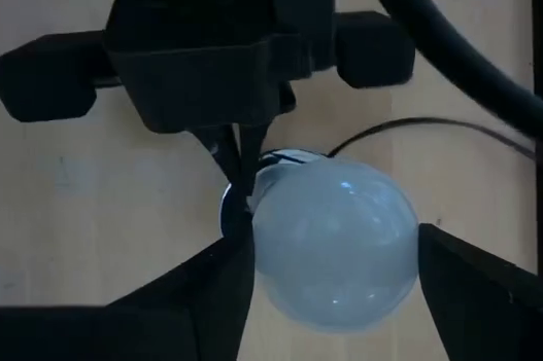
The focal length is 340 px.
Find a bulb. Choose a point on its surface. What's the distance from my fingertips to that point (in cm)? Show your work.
Where the fingertips would meet: at (335, 234), depth: about 10.9 cm
Bulb: at (337, 225), depth: about 10.8 cm
Ahead = object depth - fingertip depth = 10.8 - 10.9 = -0.1 cm
Right of the fingertips: about 0.1 cm
Down from the fingertips: about -0.3 cm
Distance = sqrt(ahead^2 + right^2 + down^2) = sqrt((-0.1)^2 + 0.1^2 + (-0.3)^2) = 0.3 cm
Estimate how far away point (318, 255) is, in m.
0.108
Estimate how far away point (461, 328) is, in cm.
7.9
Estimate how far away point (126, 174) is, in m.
0.230
